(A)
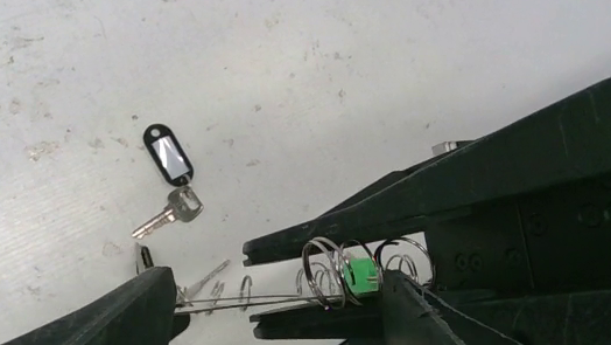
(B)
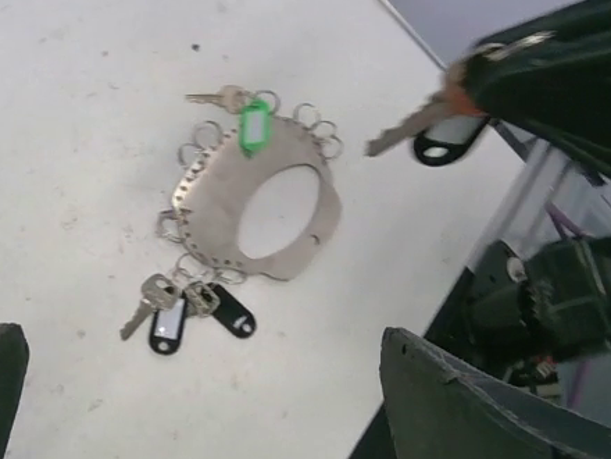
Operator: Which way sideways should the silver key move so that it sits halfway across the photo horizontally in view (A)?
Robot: Right.
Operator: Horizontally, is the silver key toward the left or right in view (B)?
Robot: Left.
